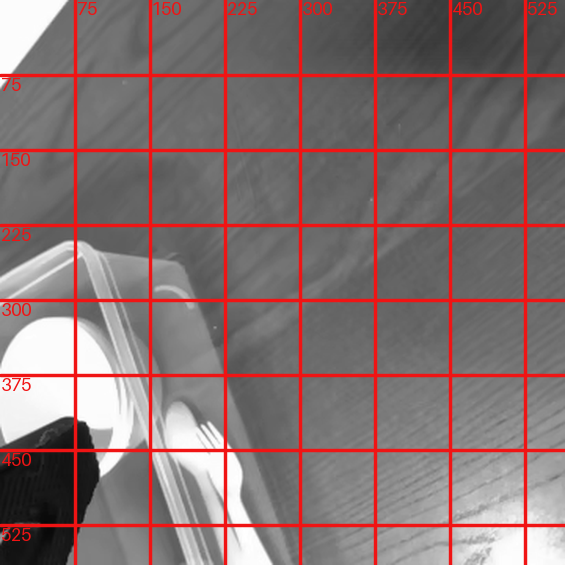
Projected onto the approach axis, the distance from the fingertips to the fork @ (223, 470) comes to 21.2 centimeters.
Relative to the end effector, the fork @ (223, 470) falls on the left.
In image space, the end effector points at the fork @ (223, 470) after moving down.
